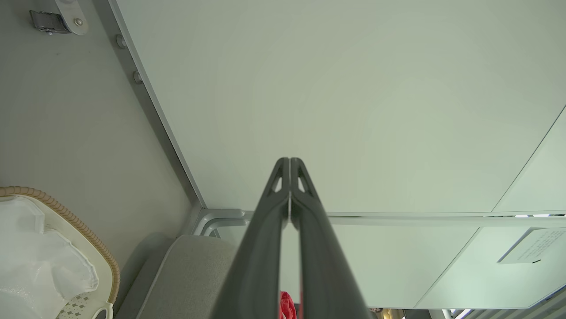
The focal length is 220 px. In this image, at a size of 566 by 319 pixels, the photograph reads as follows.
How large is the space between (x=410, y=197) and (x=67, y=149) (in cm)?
98.1

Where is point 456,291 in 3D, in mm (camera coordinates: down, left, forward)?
(752, -931, 1094)

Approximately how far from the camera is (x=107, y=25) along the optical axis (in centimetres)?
53.2

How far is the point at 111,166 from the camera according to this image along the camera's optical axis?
0.542 meters

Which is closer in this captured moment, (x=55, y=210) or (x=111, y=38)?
(x=55, y=210)

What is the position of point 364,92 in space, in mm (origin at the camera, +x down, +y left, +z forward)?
(-151, -206, 546)

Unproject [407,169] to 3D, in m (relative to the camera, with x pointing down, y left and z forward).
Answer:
(0.057, -0.394, 0.675)

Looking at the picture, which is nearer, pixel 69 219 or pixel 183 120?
pixel 69 219

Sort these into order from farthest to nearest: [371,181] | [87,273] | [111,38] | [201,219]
[201,219]
[371,181]
[111,38]
[87,273]

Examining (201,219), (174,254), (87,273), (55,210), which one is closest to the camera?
(55,210)

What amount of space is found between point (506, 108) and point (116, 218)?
104.8 centimetres

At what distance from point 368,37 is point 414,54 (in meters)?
0.112

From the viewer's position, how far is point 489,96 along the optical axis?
19.89 inches

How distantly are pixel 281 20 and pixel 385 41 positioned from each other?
23.7 cm

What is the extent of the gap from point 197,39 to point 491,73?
27.40 inches

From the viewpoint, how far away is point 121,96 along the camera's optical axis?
1.897 ft

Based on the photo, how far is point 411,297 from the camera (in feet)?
3.932

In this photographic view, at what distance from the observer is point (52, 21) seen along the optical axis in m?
0.379

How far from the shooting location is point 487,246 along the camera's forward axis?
84.4 cm

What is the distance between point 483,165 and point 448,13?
0.466 meters

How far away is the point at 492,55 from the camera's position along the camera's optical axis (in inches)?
17.82

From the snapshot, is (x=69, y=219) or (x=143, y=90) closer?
(x=69, y=219)

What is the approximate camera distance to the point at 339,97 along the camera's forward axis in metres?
0.562
